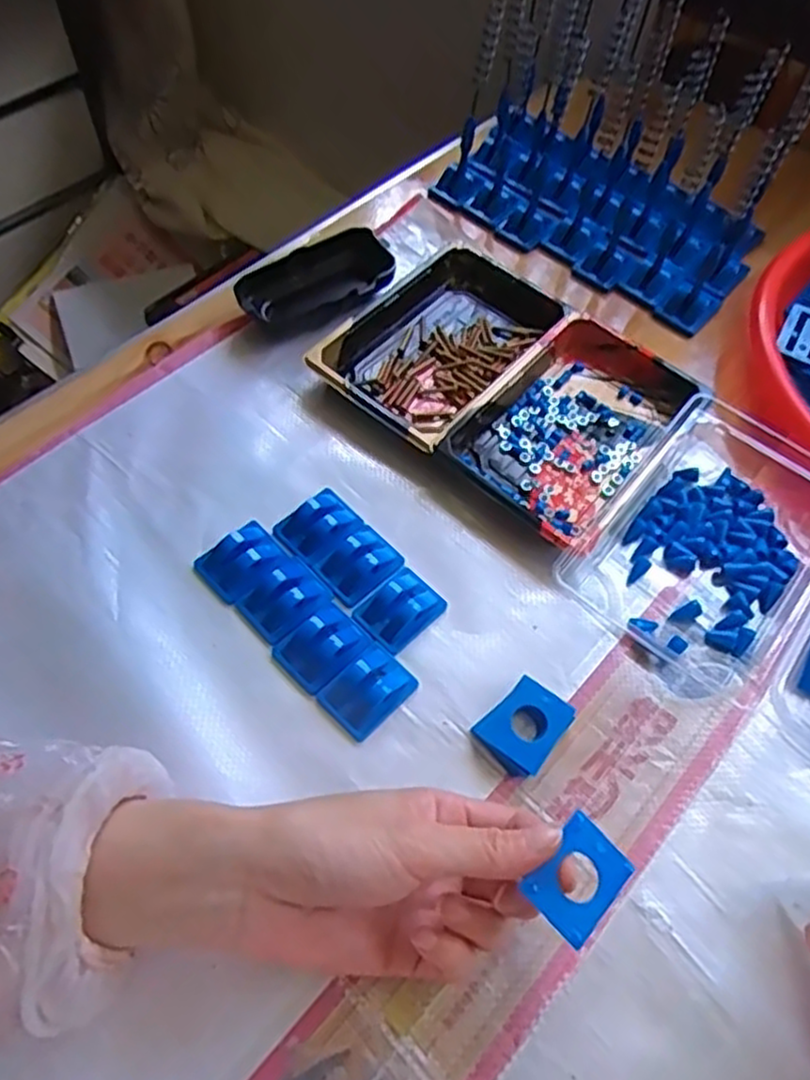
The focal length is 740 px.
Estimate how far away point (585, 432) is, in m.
0.45
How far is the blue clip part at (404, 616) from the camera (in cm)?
40.0
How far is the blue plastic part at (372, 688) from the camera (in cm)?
37.8
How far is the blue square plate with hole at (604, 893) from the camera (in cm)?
28.9
